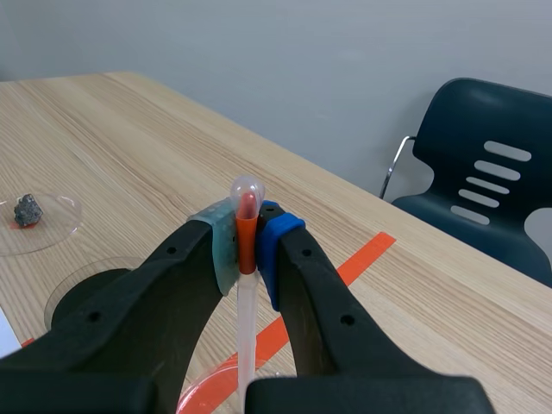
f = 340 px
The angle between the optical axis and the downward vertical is 55 degrees.
